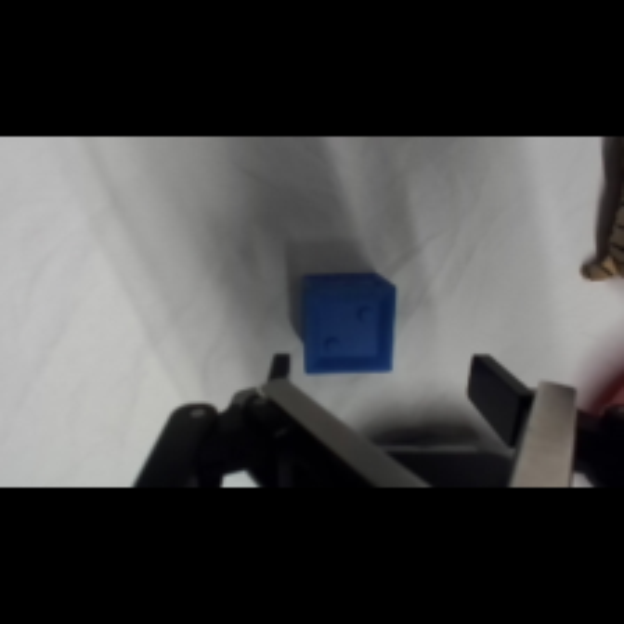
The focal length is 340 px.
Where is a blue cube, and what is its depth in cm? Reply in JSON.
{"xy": [346, 318], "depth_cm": 20.8}
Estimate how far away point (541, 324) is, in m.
0.265
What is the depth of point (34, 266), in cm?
23.3
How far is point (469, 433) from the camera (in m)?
0.286
